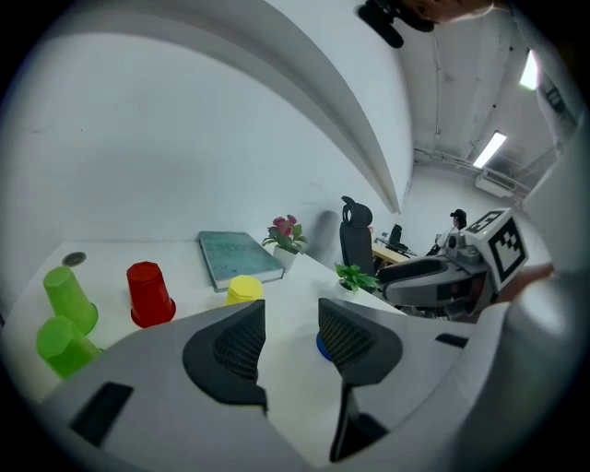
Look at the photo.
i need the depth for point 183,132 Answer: 260 mm
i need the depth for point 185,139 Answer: 272 mm
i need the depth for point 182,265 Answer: 270 mm
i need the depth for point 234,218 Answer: 467 mm
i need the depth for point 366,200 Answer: 1334 mm
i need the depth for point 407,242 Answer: 3340 mm
